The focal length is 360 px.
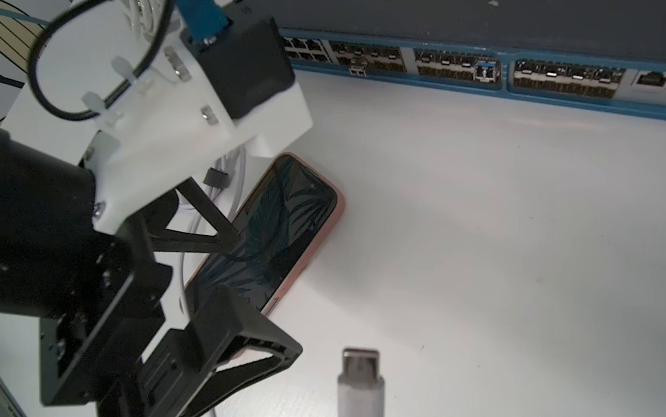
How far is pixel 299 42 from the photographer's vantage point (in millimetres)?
309

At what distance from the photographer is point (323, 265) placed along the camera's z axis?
0.884 feet

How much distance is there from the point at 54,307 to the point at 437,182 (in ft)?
0.710

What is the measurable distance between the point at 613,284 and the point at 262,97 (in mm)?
208

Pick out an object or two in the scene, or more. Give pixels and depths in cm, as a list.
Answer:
- phone (280, 222): 28.4 cm

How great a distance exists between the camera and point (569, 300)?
0.199 m

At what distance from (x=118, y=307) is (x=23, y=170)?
0.054 metres

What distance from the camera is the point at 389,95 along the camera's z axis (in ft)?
0.954

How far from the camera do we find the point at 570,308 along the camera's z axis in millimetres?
197

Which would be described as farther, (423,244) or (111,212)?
(423,244)

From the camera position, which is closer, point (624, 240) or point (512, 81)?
point (624, 240)

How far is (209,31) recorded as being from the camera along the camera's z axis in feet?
0.466

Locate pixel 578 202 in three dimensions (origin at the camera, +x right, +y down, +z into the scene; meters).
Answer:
(0.151, -0.003, 0.213)

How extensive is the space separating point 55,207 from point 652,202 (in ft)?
0.944

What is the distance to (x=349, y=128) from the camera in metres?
0.297

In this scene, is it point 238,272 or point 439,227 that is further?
point 238,272

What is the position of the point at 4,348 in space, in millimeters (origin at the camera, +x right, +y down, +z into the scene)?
(-336, 136, 386)

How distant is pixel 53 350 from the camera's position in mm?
139
